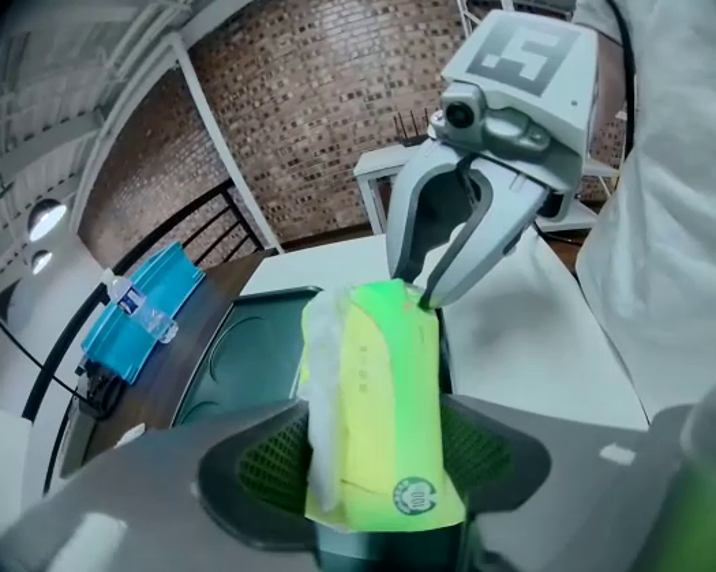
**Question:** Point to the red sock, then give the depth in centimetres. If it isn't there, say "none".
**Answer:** none

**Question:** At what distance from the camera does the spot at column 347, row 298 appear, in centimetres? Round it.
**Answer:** 11 cm

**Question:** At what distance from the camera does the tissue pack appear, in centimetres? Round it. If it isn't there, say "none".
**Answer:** 8 cm

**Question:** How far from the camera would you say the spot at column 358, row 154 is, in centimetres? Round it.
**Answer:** 163 cm

